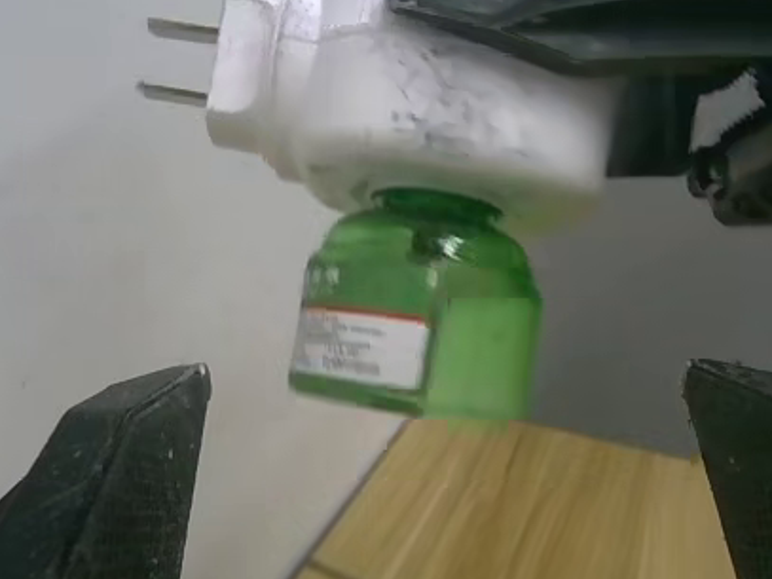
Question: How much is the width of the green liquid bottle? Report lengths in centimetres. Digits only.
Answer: 3.8

